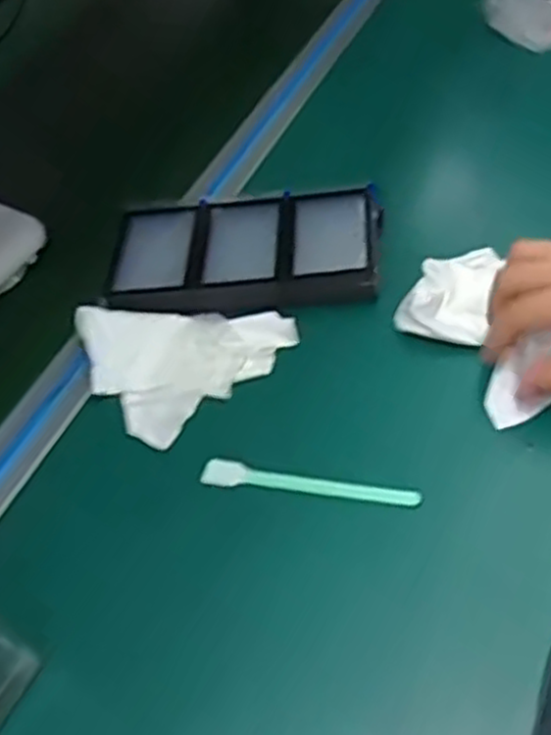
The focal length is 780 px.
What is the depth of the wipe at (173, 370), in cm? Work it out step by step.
Edges: (76, 333), (298, 340)
Real span ≈ 14.1 cm
Span in pixels = √((298 - 76)² + (340 - 333)²) = 222 px
Distance = focal length · real span / span in pixels = 780 · 14.1 / 222 = 49.5 cm
